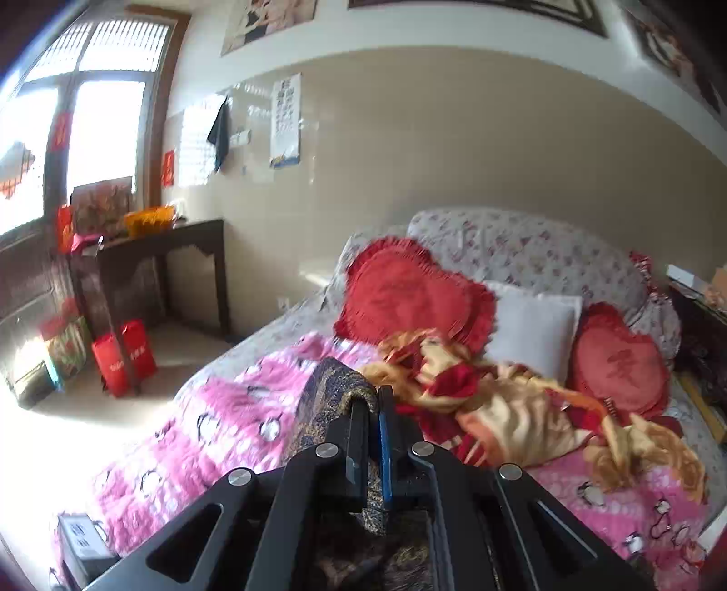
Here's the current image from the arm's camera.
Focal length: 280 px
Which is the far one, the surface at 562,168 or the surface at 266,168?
the surface at 266,168
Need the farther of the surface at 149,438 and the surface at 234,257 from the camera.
the surface at 234,257
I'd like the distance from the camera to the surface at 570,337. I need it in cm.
63.1 centimeters
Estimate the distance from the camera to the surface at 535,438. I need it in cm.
31.2 centimeters
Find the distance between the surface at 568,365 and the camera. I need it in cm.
63.8 centimeters
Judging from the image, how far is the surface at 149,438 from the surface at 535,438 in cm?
61.4 centimeters
